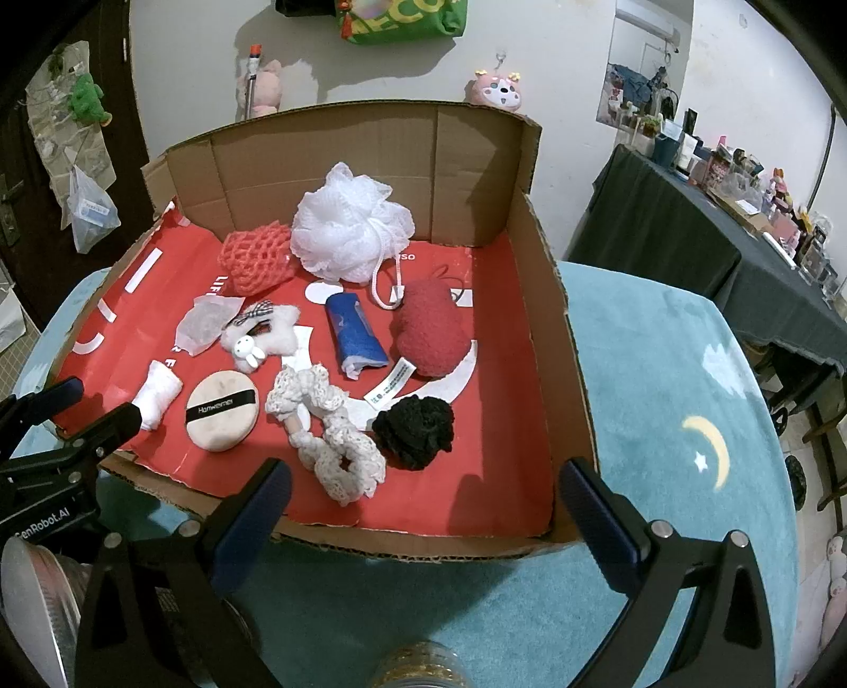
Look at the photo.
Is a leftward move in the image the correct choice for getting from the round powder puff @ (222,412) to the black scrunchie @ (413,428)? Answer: no
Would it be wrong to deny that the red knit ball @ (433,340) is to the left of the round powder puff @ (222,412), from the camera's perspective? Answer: no
